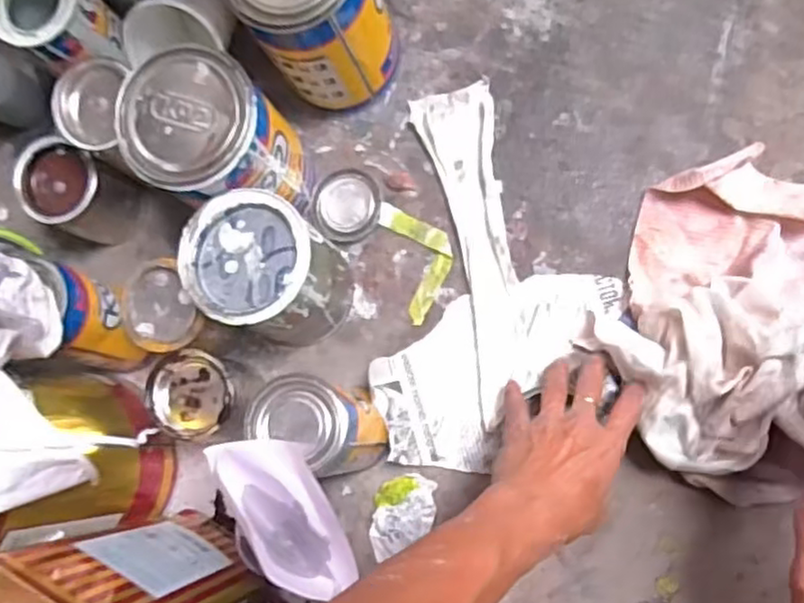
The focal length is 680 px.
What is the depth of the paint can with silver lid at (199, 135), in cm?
55.3
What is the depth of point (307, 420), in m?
0.493
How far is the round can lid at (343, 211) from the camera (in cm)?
60.3
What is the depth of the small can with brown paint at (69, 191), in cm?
59.8
